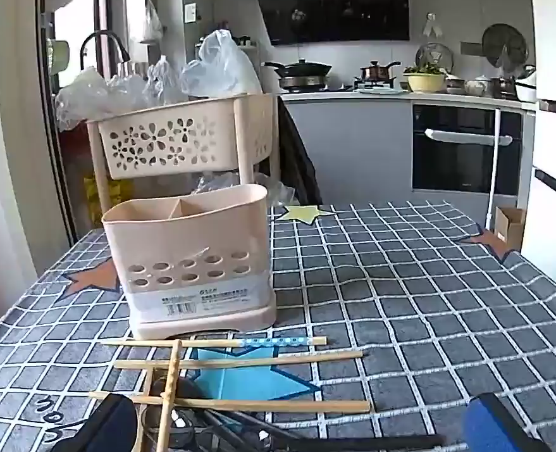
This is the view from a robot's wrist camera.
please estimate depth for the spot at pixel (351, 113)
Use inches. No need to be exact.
Somewhere near 75 inches.
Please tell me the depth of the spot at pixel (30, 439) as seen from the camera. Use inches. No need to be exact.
It's about 9 inches away.
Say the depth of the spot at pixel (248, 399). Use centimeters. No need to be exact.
Approximately 28 centimeters.
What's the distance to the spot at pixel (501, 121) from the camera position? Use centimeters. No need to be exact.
The depth is 168 centimeters.
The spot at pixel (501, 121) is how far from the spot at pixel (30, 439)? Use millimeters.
About 2085 millimeters, straight-line.
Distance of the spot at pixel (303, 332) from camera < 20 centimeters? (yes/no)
no
